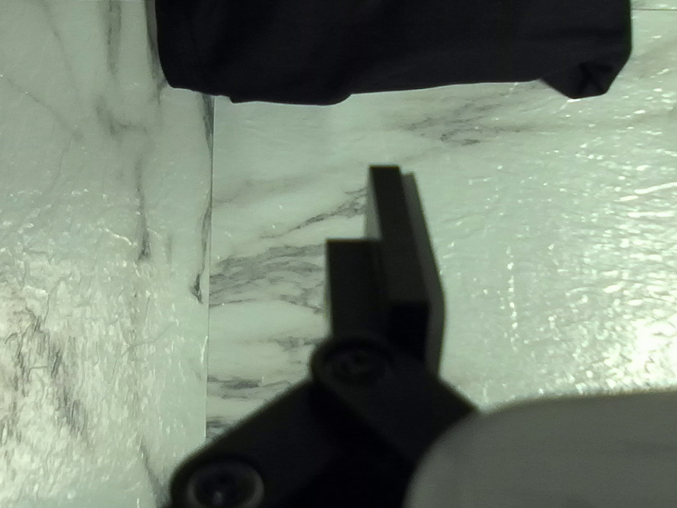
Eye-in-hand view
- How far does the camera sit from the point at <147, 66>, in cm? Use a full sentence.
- The point at <147, 66> has a depth from the camera of 36.8 centimeters.
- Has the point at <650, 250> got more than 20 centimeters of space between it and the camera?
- Yes
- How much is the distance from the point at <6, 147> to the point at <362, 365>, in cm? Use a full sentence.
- Measured in 3D, the distance from the point at <6, 147> to the point at <362, 365> is 31.2 centimeters.
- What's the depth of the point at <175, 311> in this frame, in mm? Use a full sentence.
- Along the camera's viewing axis, the point at <175, 311> is 377 millimeters out.
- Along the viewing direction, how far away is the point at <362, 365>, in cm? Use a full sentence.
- Looking through the camera, the point at <362, 365> is about 10.3 centimeters away.
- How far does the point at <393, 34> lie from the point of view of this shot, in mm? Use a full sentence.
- The camera is separated from the point at <393, 34> by 360 millimeters.
